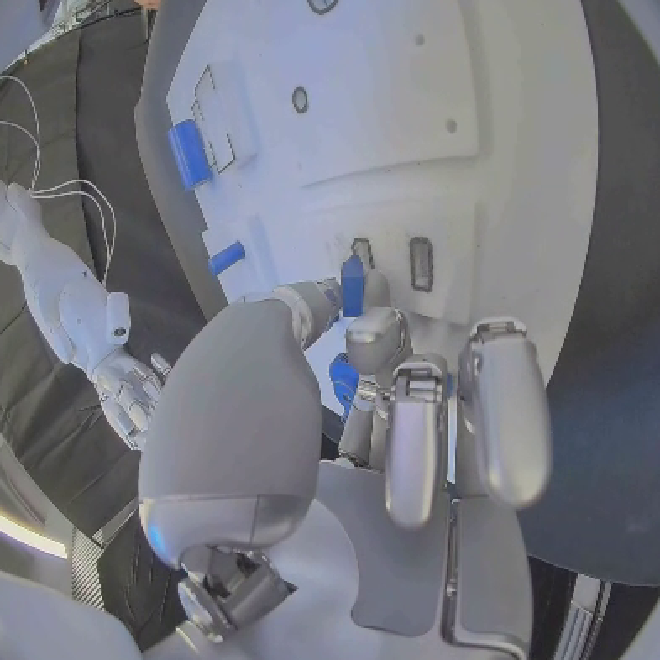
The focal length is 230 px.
Tell which is farther away: the spot at pixel x=266, y=115 or the spot at pixel x=398, y=83. Use a full sentence.
Out of the spot at pixel x=266, y=115 and the spot at pixel x=398, y=83, the one further from the camera is the spot at pixel x=266, y=115.
If I'm looking through this camera, how far away is the spot at pixel x=288, y=217? A rough figure will do. Use a full sentence.
Seen from the camera, the spot at pixel x=288, y=217 lies at a depth of 17 centimetres.
What distance is the spot at pixel x=529, y=299 from the camera at? A rough figure will do. Use a full sentence.
The spot at pixel x=529, y=299 appears at a camera distance of 8 centimetres.
How much distance separates the camera from the spot at pixel x=308, y=173? A rough figure will do. Use a full sentence.
The image puts the spot at pixel x=308, y=173 at a depth of 13 centimetres.
